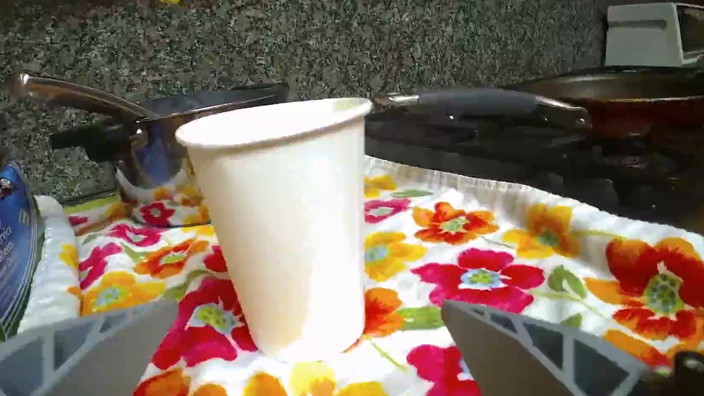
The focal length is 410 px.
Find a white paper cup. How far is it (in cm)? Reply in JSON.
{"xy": [280, 171], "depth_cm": 14.3}
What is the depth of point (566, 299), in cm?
18.8
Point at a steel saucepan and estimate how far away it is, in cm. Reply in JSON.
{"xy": [159, 192], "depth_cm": 36.9}
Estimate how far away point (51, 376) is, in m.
0.07
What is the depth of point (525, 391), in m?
0.07
